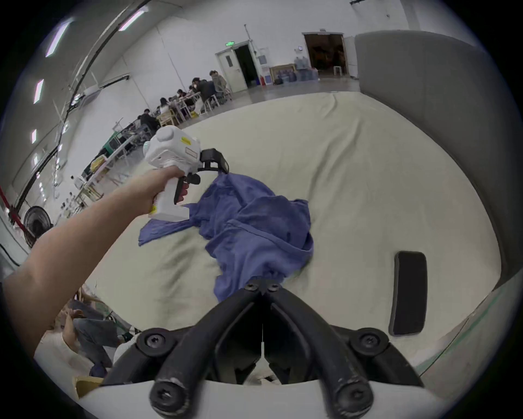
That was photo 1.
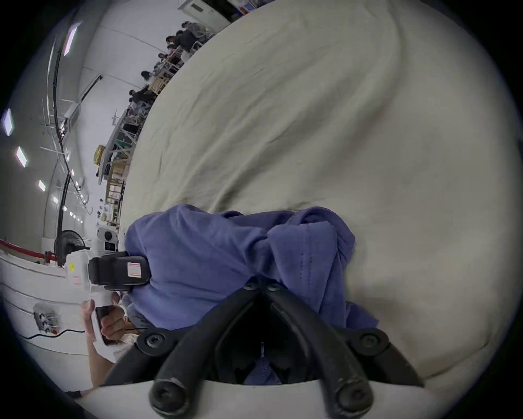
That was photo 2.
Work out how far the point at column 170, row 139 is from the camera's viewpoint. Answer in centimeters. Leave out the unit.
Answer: 32.1
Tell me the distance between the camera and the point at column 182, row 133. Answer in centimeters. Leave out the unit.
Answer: 27.2
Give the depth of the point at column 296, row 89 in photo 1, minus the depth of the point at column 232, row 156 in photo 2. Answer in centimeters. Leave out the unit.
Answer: 328.8
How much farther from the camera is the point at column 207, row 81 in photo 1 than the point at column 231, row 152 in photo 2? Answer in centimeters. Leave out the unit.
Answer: 319.7
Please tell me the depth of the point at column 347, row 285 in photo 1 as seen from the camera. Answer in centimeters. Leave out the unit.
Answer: 20.8
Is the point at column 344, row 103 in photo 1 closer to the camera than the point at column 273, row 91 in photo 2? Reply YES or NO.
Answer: NO
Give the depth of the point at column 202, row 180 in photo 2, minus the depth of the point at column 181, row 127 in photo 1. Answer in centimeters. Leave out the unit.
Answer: -367.1
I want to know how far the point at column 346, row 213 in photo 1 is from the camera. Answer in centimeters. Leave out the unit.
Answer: 29.1
